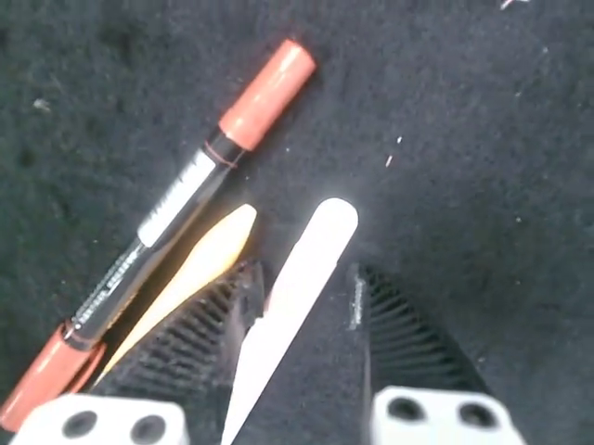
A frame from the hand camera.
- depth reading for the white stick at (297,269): 123 millimetres
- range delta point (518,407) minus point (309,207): 22 millimetres
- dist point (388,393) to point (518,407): 88 millimetres
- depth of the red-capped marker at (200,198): 111 millimetres
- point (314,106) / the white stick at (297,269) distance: 46 millimetres
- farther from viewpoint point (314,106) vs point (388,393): point (314,106)
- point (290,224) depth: 119 millimetres
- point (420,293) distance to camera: 125 millimetres
